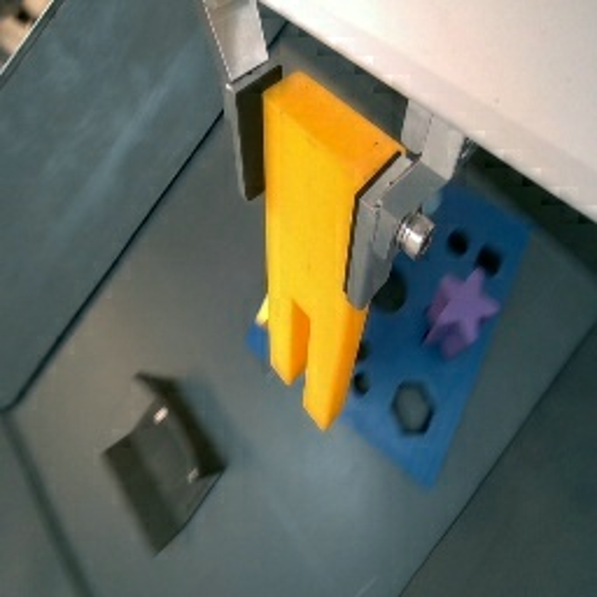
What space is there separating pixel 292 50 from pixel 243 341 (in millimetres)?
330

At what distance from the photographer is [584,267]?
1.287 ft

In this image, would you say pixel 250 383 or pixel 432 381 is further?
pixel 250 383

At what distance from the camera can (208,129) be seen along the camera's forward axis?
1.773ft

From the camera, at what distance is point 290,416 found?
447 millimetres

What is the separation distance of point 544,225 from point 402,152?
1.254ft

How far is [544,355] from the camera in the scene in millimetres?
391

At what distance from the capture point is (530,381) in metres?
0.391

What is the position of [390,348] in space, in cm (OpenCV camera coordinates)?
(10.4, 4.0, 38.4)

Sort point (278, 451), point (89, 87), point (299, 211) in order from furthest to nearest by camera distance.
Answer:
point (89, 87)
point (278, 451)
point (299, 211)

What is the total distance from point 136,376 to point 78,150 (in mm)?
258

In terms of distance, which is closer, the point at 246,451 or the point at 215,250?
the point at 246,451

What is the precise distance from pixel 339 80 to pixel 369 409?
34.2 centimetres

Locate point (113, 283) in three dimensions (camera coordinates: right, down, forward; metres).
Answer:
(-0.268, -0.017, 0.543)

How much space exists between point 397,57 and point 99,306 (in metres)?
0.563

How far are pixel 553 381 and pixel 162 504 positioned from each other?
0.465 meters

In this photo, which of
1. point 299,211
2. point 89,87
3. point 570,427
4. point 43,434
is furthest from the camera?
point 43,434

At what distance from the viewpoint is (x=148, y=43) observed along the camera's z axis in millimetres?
493

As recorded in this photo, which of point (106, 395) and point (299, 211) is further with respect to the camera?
point (106, 395)

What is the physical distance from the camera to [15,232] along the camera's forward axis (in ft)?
1.626

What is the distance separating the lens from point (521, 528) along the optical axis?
1.102ft

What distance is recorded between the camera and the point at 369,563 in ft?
1.308

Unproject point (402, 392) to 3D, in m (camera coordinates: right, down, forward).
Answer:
(0.127, 0.082, 0.419)
